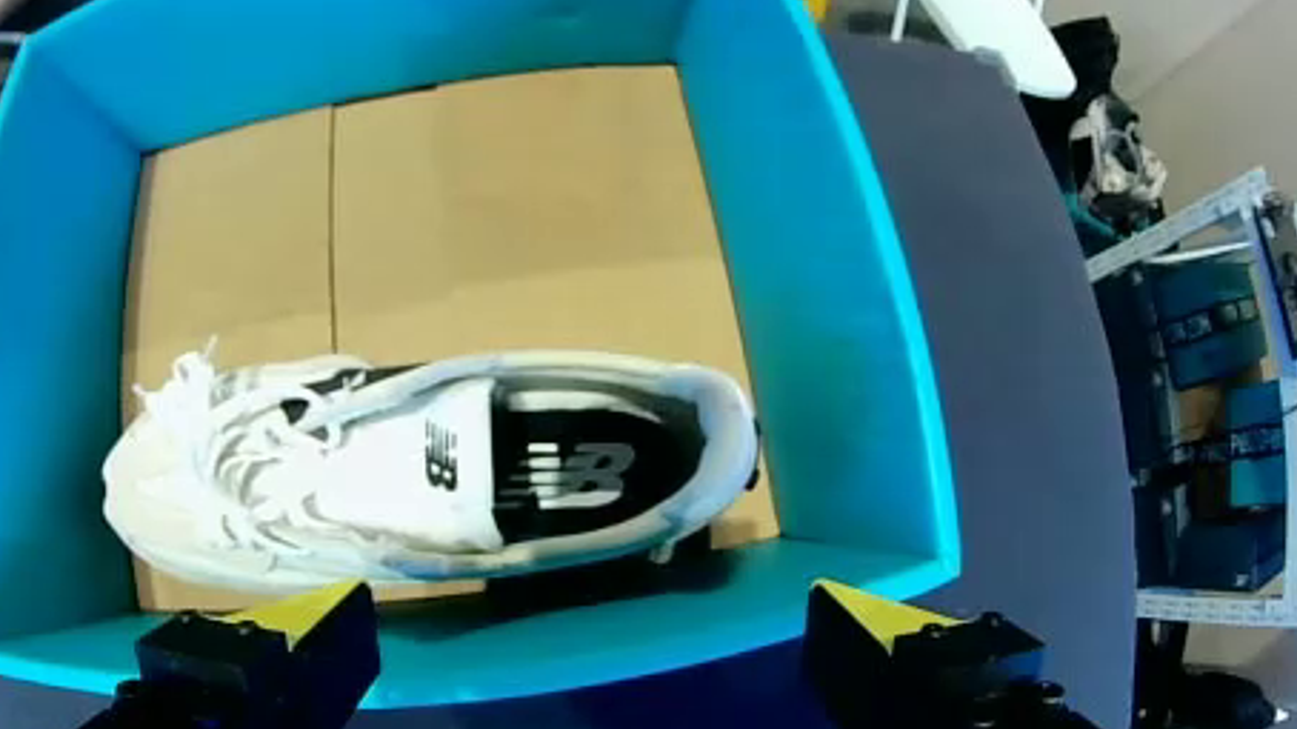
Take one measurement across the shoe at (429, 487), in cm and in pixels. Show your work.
Physical size ≈ 6.8 cm
Opposite edges: (429, 364), (429, 578)
Size in the image = 578 - 364 = 214 px
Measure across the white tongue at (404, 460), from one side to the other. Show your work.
Physical size ≈ 4.4 cm
Opposite edges: (402, 407), (409, 544)
Size in the image = sqrt((409 - 402)^2 + (544 - 407)^2) = 137 px
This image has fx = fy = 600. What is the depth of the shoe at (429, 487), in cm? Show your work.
Depth = focal length * physical size / size in the image = 600 * 6.8 / 214 = 19.1 cm
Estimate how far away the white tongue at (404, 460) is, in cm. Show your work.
Depth = focal length * physical size / size in the image = 600 * 4.4 / 137 = 19.3 cm
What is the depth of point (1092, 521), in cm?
30.8
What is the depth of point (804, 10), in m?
0.195
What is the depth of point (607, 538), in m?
0.187
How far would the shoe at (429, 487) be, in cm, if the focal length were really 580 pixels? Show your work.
Depth = focal length * physical size / size in the image = 580 * 6.8 / 214 = 18.4 cm
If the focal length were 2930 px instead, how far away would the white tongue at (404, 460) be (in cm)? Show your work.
Depth = focal length * physical size / size in the image = 2930 * 4.4 / 137 = 94.1 cm
